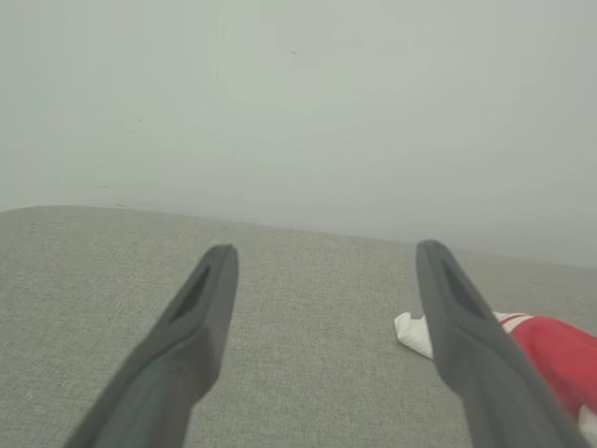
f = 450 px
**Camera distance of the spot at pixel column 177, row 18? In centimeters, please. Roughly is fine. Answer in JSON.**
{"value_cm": 59}

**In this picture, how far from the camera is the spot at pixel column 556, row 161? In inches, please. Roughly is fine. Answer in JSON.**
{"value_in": 24}

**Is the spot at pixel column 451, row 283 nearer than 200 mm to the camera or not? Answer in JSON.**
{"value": true}

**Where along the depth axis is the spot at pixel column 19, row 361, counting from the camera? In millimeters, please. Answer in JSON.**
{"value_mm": 299}

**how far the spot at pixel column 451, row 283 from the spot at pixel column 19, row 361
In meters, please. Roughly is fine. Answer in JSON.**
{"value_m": 0.30}

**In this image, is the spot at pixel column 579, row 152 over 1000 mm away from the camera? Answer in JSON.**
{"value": false}

